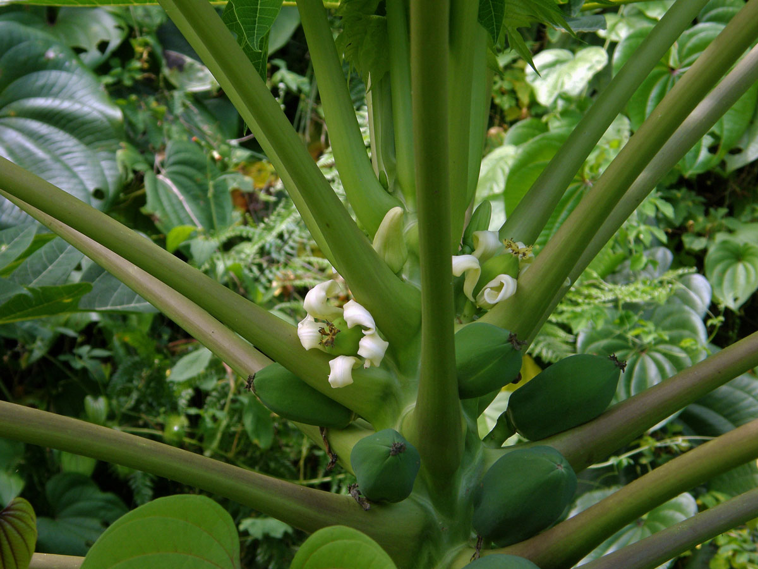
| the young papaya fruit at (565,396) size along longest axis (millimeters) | 81 |
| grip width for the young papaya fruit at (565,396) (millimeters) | 40 |
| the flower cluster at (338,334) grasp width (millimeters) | 58 |
